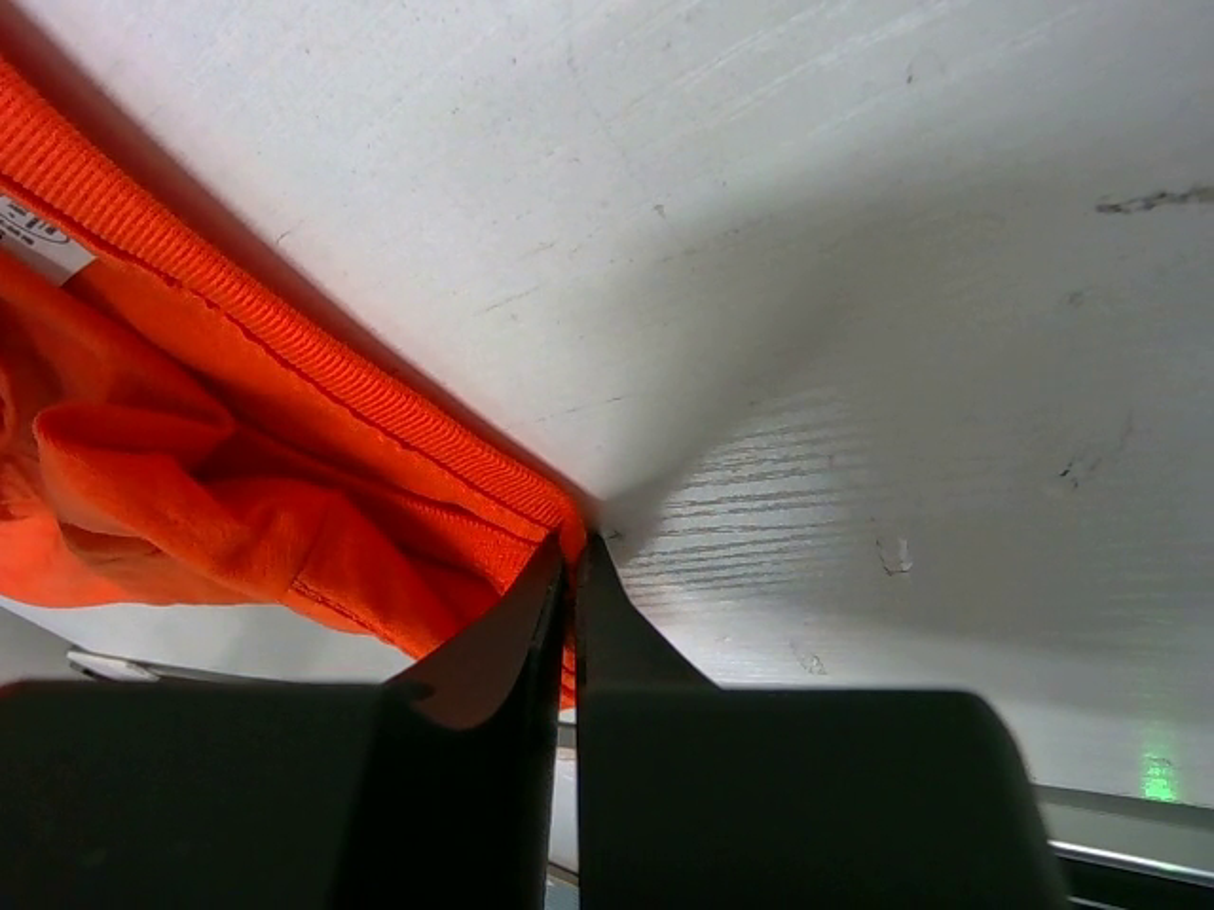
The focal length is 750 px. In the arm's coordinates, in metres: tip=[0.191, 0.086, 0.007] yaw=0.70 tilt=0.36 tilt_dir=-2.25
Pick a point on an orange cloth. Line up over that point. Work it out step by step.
Orange cloth: at (203, 450)
Going straight down, the gripper lands at: (576, 547)
Offset right in the image ≈ -0.069 m
Offset up in the image ≈ 0.019 m
Image right, in the arm's axes = (cos(yaw), sin(yaw)) = (cos(0.70), sin(0.70)) = (0.765, 0.644)
Image up, in the arm's axes = (-sin(yaw), cos(yaw)) = (-0.644, 0.765)
Move = offset right × image right + offset up × image up = -0.069 × (0.765, 0.644) + 0.019 × (-0.644, 0.765) = (-0.065, -0.030) m
New position = tip + move = (0.191, 0.086) + (-0.065, -0.030) = (0.126, 0.056) m
Distance to move = √((-0.065)² + (-0.030)²) = 0.072 m
Lined up to begin with (within 0.02 m)? 0.072 ≥ 0.02, so no
